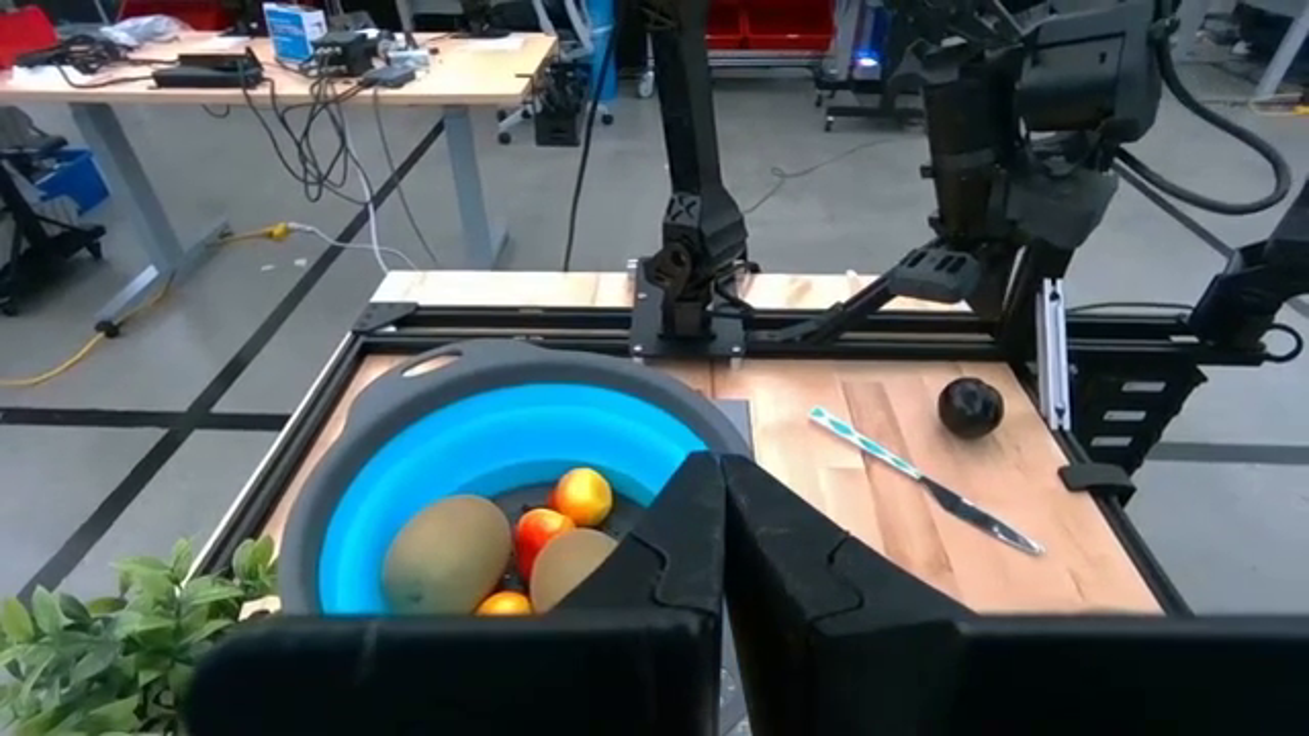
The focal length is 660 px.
Q: With view-space z negative in front of the camera, would the knife @ (x=956, y=503) or the small round orange fruit @ (x=583, y=493) have a z of greater magnitude? Answer the knife @ (x=956, y=503) or the small round orange fruit @ (x=583, y=493).
A: the knife
Q: If this photo were mirrored left-to-right, would the small round orange fruit @ (x=583, y=493) then appear to the left of the knife @ (x=956, y=503)?
A: no
Q: Looking through the camera, which side of the small round orange fruit @ (x=583, y=493) does the knife @ (x=956, y=503) sit on, right or left?
A: right
Q: If the knife @ (x=956, y=503) is ranked as less distant from the camera than the small round orange fruit @ (x=583, y=493), is that ranking wrong or correct?
A: wrong
